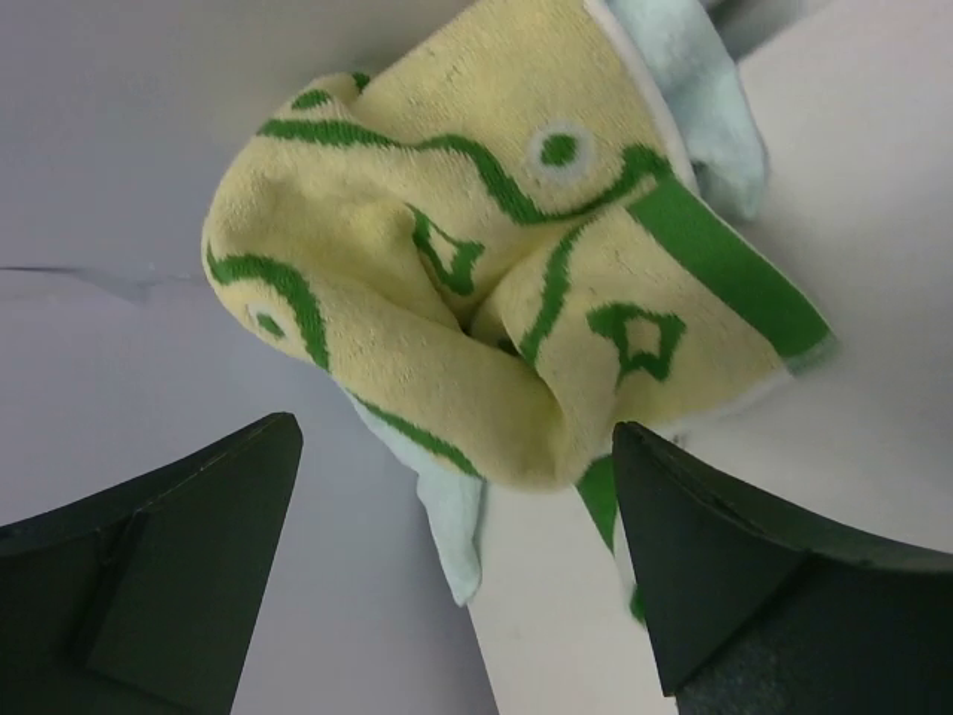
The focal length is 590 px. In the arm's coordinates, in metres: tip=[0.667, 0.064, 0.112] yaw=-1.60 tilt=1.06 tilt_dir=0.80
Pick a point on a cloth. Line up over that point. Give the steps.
Cloth: pixel (471, 231)
Spot straight below the gripper: (575, 400)
Offset right in the picture ≈ -0.029 m
Offset up in the picture ≈ 0.048 m
Picture right, in the arm's axes = (cos(yaw), sin(yaw)) = (cos(-1.60), sin(-1.60)) = (-0.029, -1.000)
Picture up, in the arm's axes = (-sin(yaw), cos(yaw)) = (1.000, -0.029)
Move = offset right × picture right + offset up × picture up = -0.029 × (-0.029, -1.000) + 0.048 × (1.000, -0.029) = (0.049, 0.028) m
Goal = tip + move = (0.667, 0.064) + (0.049, 0.028) = (0.716, 0.092) m
Distance to move = √(0.049² + 0.028²) = 0.056 m
Already lined up (within 0.02 m)? 0.056 ≥ 0.02, so no
